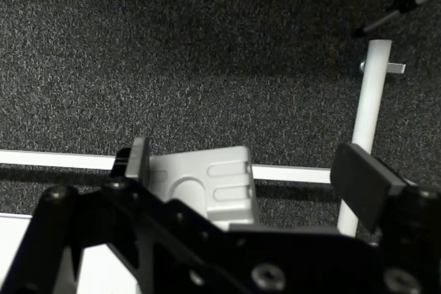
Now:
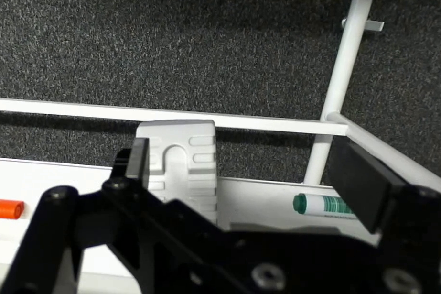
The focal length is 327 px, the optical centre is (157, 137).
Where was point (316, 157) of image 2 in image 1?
[346, 215]
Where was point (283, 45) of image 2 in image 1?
[298, 91]
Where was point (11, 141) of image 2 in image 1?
[7, 198]
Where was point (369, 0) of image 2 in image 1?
[388, 41]
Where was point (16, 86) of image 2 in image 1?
[16, 138]
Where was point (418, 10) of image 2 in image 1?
[439, 53]
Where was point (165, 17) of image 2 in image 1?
[173, 65]
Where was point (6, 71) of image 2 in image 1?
[6, 123]
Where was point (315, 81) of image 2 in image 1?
[335, 128]
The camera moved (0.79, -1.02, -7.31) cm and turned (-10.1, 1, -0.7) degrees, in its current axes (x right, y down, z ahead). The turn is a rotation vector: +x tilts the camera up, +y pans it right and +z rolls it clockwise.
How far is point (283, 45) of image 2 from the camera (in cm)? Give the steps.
In image 1: (298, 91)
Lens distortion: small
Corrected for the turn = (298, 91) rotated by (10.1, -1, 0.7) degrees = (298, 32)
Parallax in x = 298 - 283 = 15 px
Pixels from centre = 298 - 157 = 141 px
Depth = (focal length · move right - pixels from centre · move ahead) / parallax = (327 · 0.79 - 141 · (-7.31)) / 15 = (258.33 - (-1030.71)) / 15 = 1289.04 / 15 = 85.9 cm
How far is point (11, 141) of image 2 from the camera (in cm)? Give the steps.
In image 1: (7, 198)
Lens distortion: small
Corrected for the turn = (7, 198) rotated by (10.1, -1, 0.7) degrees = (2, 138)
Parallax in x = 2 - 11 = -9 px, too small to triangulate
Depth by eye ≈ 103.0 cm
